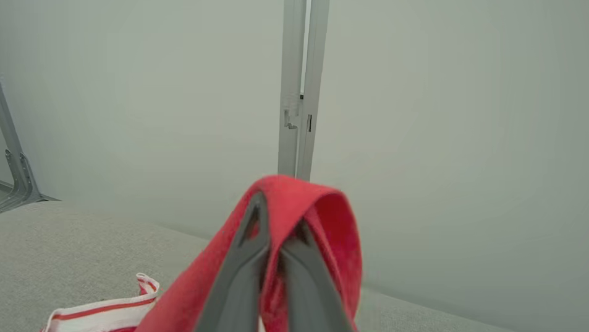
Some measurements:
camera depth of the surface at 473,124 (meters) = 0.521
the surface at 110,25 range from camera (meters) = 0.666
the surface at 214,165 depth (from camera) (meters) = 0.724
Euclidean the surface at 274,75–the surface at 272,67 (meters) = 0.015
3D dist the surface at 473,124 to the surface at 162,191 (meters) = 0.729
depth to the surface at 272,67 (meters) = 0.592
